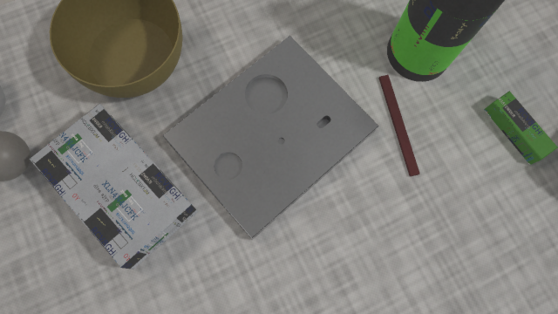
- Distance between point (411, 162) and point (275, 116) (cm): 13.1 cm
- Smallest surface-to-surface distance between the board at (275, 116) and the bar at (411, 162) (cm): 1.9 cm
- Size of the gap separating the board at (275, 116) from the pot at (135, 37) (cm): 3.7 cm
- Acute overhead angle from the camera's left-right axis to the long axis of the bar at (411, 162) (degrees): 77 deg
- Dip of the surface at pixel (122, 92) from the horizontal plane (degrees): 84 deg
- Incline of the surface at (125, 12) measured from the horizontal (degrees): 60 deg
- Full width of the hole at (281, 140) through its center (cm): 0.7 cm
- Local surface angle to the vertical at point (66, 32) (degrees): 11 deg
